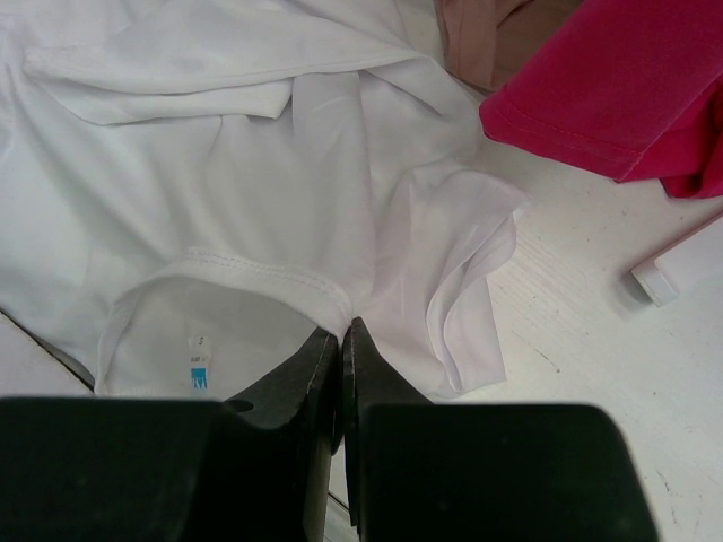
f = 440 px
**Which is farther out, the red hem located at (565, 145) or the t-shirt located at (260, 169)?**
Comparing the t-shirt located at (260, 169) and the red hem located at (565, 145), the more distant object is the t-shirt.

**Give me the range from the camera to the surface at (339, 133). [meters]**
In this image, the depth of the surface at (339, 133) is roughly 0.285 m.

**camera to the surface at (459, 107) distance pls
[meters]**
From the lens, the surface at (459, 107) is about 0.310 m away.

